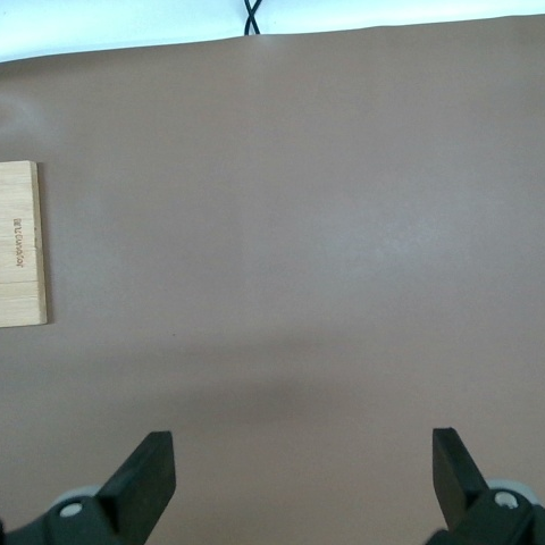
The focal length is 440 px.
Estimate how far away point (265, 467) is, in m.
0.639
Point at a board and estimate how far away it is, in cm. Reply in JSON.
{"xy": [7, 294], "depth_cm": 62.3}
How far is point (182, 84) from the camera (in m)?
0.641
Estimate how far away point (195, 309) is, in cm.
64.0
